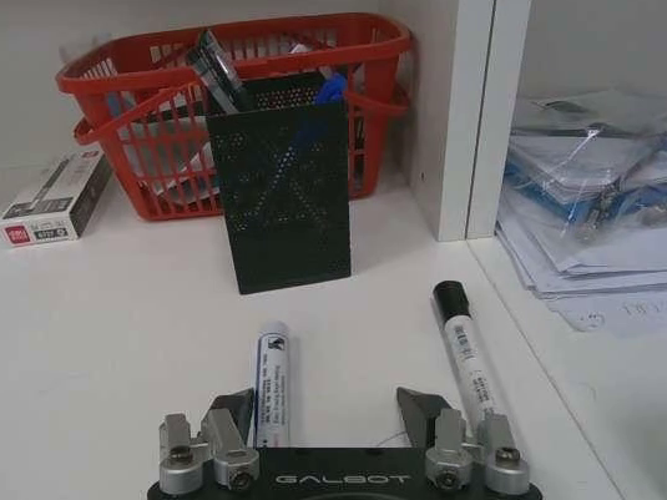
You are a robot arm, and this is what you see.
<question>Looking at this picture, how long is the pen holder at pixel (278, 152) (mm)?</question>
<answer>Roughly 130 millimetres.</answer>
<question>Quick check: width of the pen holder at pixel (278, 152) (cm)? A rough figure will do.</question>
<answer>Roughly 7 centimetres.</answer>
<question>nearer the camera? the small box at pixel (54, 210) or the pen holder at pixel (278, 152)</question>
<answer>The pen holder.</answer>
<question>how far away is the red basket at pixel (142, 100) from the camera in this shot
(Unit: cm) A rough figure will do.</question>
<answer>Roughly 32 centimetres.</answer>
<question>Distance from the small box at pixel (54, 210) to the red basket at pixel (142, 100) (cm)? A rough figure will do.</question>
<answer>Roughly 12 centimetres.</answer>
